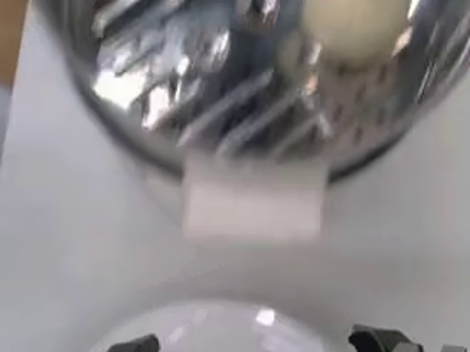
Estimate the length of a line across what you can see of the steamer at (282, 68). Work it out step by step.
Actual size ≈ 23.5 cm
Endpoints: (71, 68), (467, 68)
Apparent size = 467 - 71 = 396 px
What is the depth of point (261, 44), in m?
0.356
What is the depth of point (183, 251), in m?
0.473
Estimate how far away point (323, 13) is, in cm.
32.5
